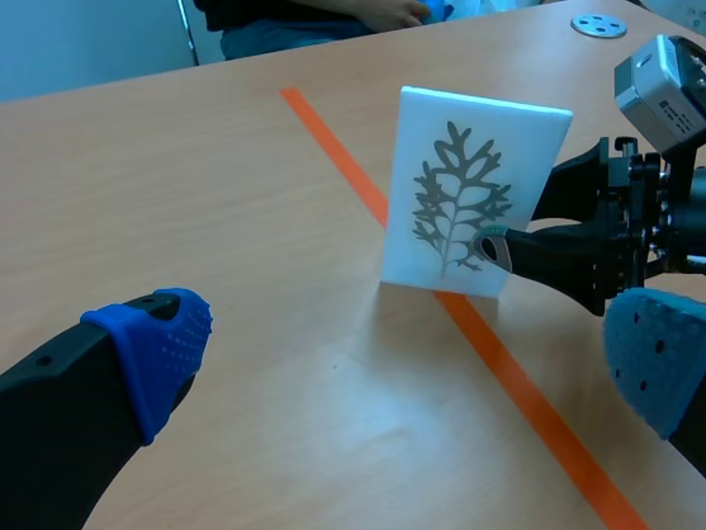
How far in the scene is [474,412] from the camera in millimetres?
296

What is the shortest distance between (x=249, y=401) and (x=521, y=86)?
45.0 centimetres

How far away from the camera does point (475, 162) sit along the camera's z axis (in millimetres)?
277

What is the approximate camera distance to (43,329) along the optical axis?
1.095 feet

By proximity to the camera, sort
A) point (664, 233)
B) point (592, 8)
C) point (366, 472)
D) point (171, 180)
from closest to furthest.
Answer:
point (664, 233), point (366, 472), point (171, 180), point (592, 8)

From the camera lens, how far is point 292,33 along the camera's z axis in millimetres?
863

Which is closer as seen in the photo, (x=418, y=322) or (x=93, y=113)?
(x=418, y=322)

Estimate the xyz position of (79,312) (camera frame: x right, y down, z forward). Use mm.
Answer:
(-187, 33, 343)

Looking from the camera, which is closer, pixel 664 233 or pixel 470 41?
pixel 664 233

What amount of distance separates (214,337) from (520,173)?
0.216 metres

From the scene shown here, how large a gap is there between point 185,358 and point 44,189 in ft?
1.320

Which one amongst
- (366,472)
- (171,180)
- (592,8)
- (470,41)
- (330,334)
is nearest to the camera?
(366,472)

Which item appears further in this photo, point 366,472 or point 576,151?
point 576,151

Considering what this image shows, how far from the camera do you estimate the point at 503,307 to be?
0.349 meters

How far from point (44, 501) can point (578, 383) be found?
30.5 centimetres

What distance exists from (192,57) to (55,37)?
0.897 ft

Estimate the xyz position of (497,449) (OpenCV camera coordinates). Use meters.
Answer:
(0.084, 0.107, 0.280)

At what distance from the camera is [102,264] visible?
37.2 cm

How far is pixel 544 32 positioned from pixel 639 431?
1.762 ft

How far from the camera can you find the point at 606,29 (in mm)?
645

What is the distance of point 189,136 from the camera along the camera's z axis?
0.480m

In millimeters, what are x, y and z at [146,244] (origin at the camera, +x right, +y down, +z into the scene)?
(-158, -16, 387)

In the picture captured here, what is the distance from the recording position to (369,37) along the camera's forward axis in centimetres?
62.3
